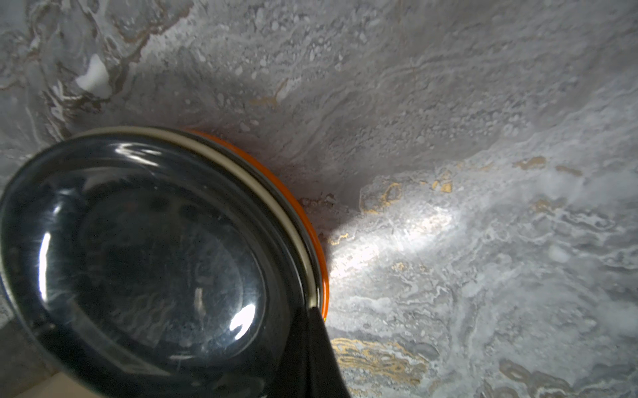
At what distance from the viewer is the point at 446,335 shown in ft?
0.420

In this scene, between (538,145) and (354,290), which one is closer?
(538,145)

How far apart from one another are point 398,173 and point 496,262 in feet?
0.215

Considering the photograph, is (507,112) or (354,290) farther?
(354,290)

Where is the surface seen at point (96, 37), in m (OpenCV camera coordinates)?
(-0.106, -0.073, 0.112)

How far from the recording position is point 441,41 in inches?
3.48

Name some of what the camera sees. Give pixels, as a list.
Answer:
- black plate [145,262]
- pale yellow plate [284,219]
- orange plate [310,229]

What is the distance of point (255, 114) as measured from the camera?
0.110 metres

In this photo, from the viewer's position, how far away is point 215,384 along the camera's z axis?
0.116 metres

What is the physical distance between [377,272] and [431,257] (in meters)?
0.029

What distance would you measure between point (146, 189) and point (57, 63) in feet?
0.311

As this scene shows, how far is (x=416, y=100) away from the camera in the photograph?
0.315 ft

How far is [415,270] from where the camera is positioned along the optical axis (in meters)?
0.119

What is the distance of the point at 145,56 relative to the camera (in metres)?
0.110

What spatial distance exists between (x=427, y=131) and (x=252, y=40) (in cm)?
8.7

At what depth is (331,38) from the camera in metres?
0.095

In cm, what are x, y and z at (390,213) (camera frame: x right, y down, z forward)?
(4.2, 0.9, 11.3)
